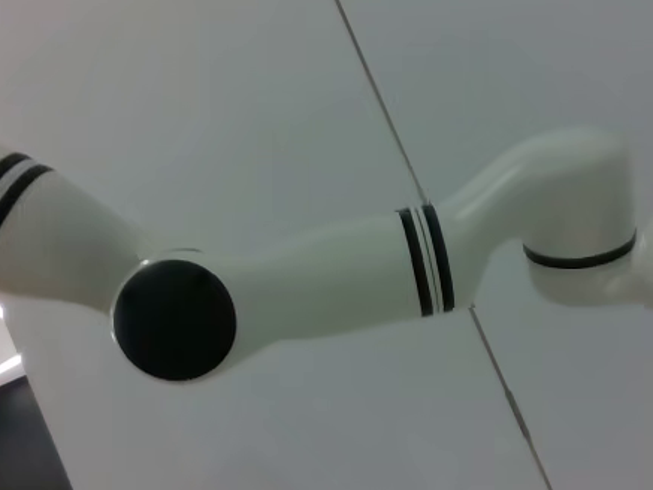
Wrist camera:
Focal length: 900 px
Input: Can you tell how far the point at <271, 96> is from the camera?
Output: Around 0.889 m.
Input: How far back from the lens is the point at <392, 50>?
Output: Around 0.888 m.
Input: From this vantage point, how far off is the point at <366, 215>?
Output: Around 0.869 m.
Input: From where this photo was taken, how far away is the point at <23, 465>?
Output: Around 5.067 m.
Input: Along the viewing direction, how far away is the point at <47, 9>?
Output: Around 0.910 m.
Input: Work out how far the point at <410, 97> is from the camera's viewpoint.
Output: Around 0.882 m.
